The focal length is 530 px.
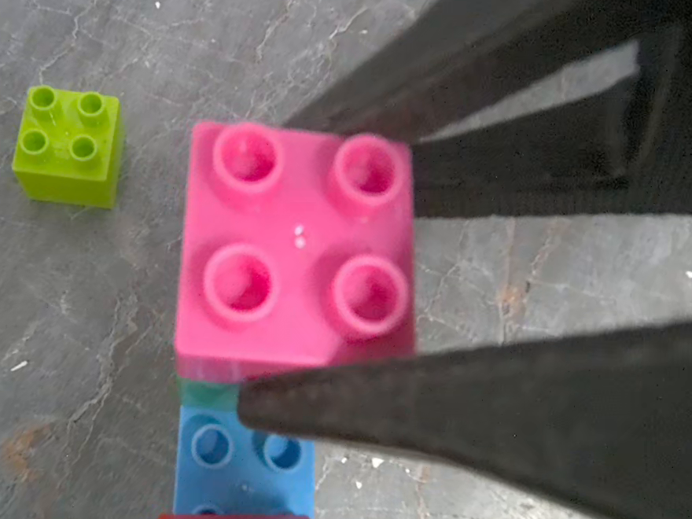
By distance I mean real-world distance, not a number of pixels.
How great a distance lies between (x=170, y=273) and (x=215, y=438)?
0.09 meters

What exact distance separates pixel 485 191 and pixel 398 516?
11.9cm

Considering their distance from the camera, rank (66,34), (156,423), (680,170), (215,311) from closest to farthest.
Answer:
(215,311) < (680,170) < (156,423) < (66,34)

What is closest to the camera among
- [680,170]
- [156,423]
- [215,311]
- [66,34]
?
[215,311]

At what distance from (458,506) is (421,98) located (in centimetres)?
14.9

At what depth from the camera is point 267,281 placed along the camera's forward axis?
0.07m

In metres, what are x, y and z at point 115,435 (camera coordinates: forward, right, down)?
(0.158, -0.075, 0.054)

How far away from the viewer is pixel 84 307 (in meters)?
0.17

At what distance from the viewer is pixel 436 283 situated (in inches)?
8.28

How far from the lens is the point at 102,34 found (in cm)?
20.9

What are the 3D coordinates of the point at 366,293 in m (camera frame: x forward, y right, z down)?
(0.071, 0.002, 0.004)

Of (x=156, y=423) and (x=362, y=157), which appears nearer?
(x=362, y=157)

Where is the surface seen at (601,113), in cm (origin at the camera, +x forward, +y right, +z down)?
(10.2, 4.1, -2.2)

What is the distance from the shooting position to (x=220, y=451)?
112mm

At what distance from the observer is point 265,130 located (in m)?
0.07

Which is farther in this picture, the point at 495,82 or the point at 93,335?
the point at 93,335

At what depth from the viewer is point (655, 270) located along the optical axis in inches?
9.39

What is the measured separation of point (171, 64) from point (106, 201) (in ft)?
0.21

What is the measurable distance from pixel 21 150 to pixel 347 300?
0.469 ft

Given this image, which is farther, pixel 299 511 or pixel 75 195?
pixel 75 195

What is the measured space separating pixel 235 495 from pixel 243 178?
2.75 inches

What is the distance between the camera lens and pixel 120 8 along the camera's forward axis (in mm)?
216

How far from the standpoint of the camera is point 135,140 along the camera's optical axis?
0.20 metres
